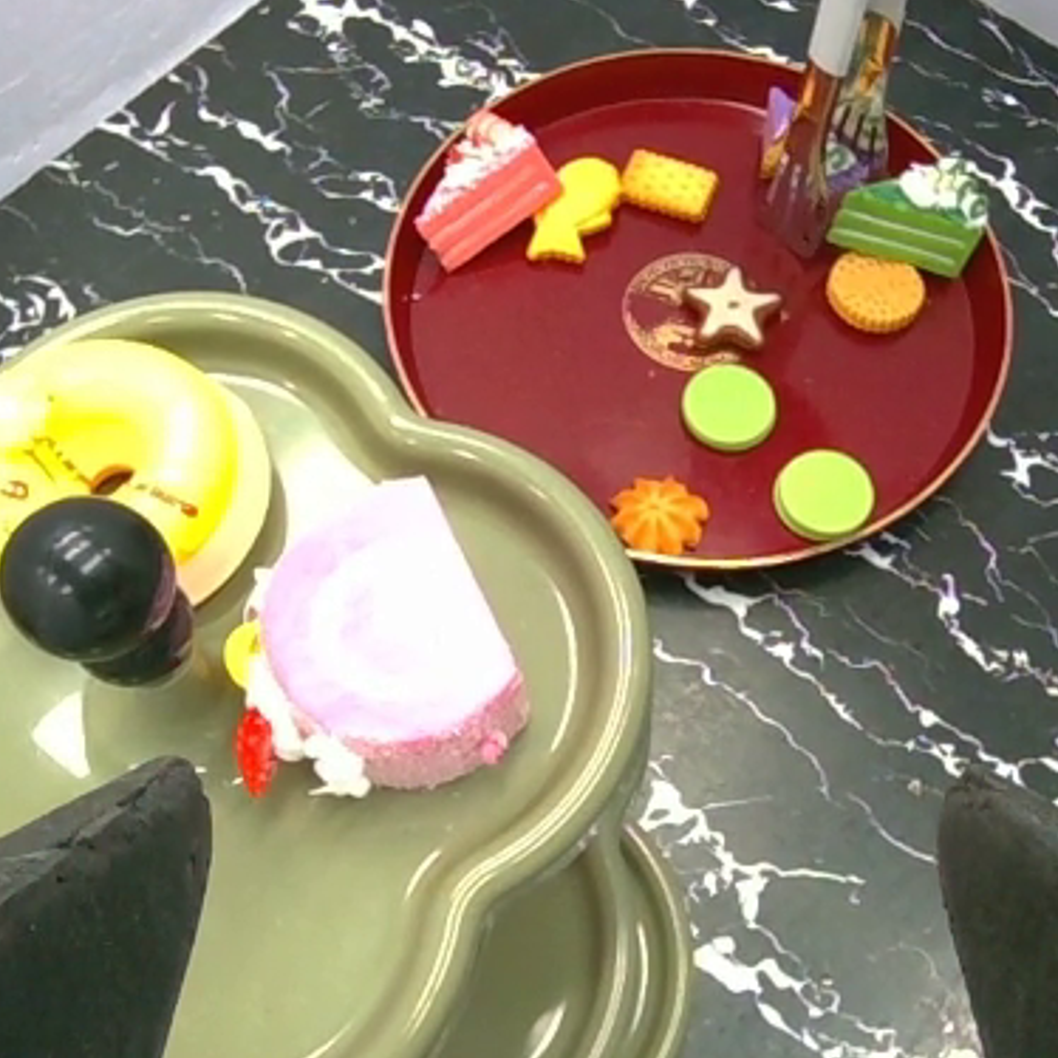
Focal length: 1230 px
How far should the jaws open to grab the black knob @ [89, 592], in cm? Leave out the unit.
2.7
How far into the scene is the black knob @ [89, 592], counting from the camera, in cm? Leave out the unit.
20.6
